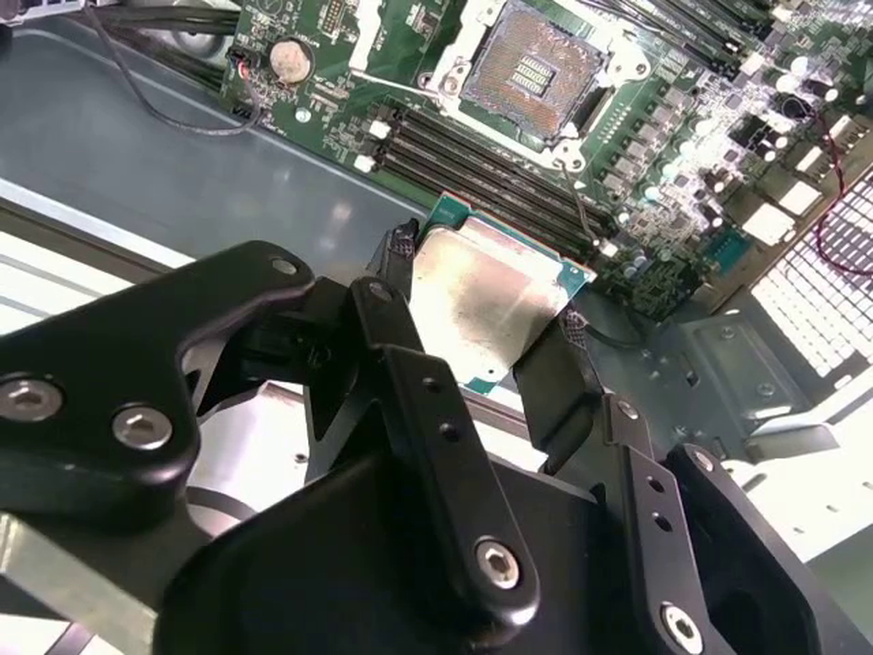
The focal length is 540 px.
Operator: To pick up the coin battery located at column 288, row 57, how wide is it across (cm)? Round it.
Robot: 2 cm
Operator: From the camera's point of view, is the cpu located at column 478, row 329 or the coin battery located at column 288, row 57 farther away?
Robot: the coin battery
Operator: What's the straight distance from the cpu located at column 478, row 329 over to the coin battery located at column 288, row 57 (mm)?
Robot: 197 mm
